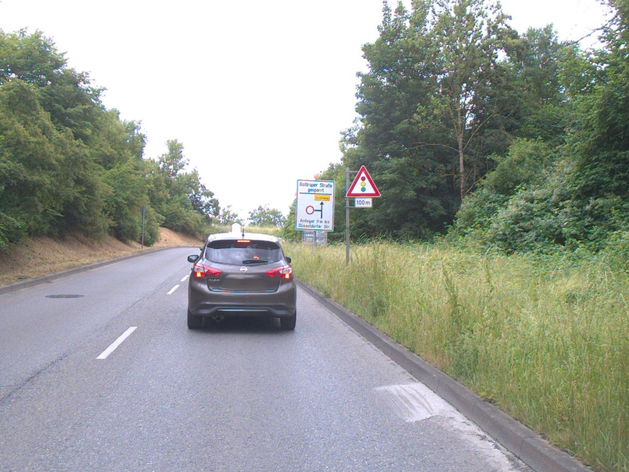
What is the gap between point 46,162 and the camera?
67.7 feet

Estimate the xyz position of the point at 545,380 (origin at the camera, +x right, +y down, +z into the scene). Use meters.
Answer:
(1.78, 1.06, 5.38)

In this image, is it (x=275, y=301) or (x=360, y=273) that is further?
(x=360, y=273)

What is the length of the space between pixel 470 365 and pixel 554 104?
3906 cm

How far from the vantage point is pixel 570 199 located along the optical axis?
2196 centimetres

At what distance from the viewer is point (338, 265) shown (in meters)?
17.0

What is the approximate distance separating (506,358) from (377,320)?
15.0ft

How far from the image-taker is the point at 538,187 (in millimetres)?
23365

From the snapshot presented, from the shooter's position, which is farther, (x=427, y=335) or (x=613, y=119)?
(x=613, y=119)

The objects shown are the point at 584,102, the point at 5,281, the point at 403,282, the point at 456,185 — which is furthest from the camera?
the point at 456,185

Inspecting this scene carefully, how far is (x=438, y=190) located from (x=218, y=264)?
1253 inches

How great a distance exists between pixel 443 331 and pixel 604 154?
13933 millimetres

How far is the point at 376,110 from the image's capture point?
3769 cm

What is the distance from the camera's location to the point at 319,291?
58.0ft

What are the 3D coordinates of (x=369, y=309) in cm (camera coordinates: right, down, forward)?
(91, 116, 1153)

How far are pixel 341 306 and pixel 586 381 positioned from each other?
29.8ft

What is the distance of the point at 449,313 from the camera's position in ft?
26.5

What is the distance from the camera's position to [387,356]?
8.87 metres

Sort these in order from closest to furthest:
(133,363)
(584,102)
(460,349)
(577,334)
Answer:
(577,334) → (460,349) → (133,363) → (584,102)

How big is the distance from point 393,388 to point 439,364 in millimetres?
768

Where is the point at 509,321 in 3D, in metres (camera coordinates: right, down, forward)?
(1.93, 0.81, 6.91)

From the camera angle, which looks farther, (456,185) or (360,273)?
(456,185)

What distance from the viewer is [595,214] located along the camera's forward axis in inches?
764
